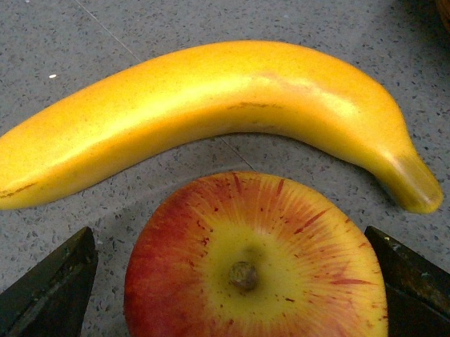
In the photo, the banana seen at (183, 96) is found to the left of the gripper.
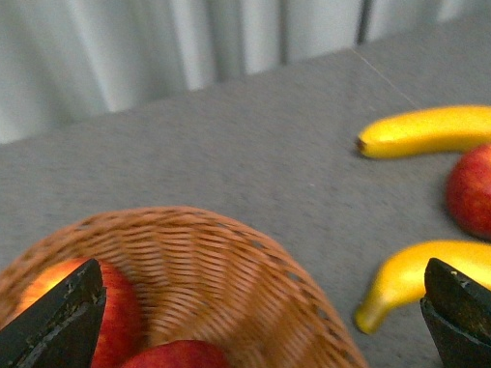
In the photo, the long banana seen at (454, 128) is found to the right of the gripper.
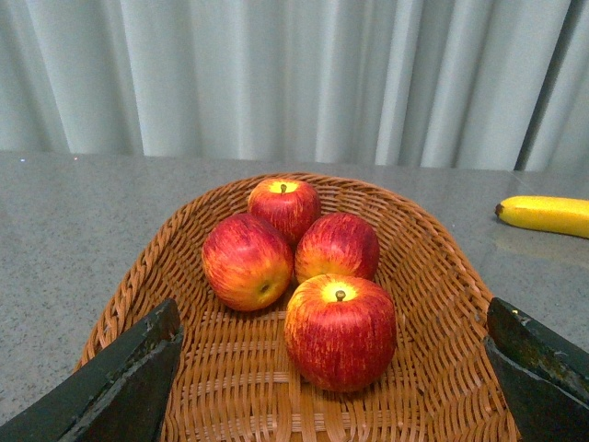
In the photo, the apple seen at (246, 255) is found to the left of the gripper.
